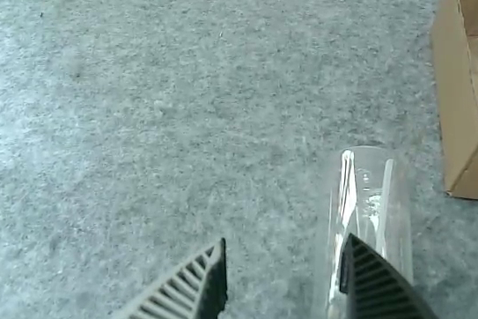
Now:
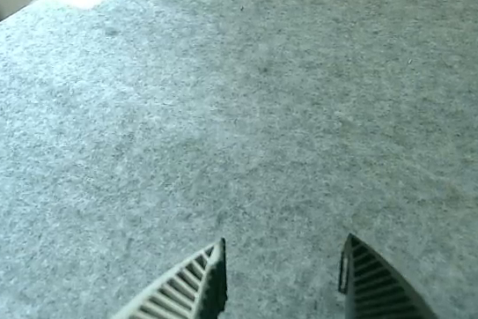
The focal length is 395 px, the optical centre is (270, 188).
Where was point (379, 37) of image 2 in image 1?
[189, 16]
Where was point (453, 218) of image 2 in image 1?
[280, 174]
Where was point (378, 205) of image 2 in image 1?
[210, 183]
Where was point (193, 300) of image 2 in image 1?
on the gripper
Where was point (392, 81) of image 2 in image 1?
[207, 57]
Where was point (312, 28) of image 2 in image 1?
[120, 21]
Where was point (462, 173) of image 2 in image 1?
[282, 129]
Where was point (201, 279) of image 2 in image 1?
on the gripper
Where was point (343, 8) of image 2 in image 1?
out of view
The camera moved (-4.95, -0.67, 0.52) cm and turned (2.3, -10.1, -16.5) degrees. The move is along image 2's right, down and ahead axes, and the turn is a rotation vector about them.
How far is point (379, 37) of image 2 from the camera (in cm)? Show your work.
In image 1: (189, 16)
Lens distortion: small
Corrected for the turn = (189, 16) rotated by (-2.3, 10.1, 16.5) degrees = (308, 30)
Shift in x = 308 - 379 = -71 px
Pixels from centre = 308 - 270 = 38 px
Depth = (focal length × move right - pixels from centre × move ahead) / shift = (395 × (-4.95) - 38 × 0.52) / (-71) = (-1955.25 - 19.76) / (-71) = -1975.01 / (-71) = 27.8 cm
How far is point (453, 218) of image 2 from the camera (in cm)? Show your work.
In image 1: (280, 174)
Lens distortion: small
Corrected for the turn = (280, 174) rotated by (-2.3, 10.1, 16.5) degrees = (351, 203)
Shift in x = 351 - 453 = -102 px
Pixels from centre = 351 - 270 = 81 px
Depth = (focal length × move right - pixels from centre × move ahead) / shift = (395 × (-4.95) - 81 × 0.52) / (-102) = (-1955.25 - 42.12) / (-102) = -1997.37 / (-102) = 19.6 cm
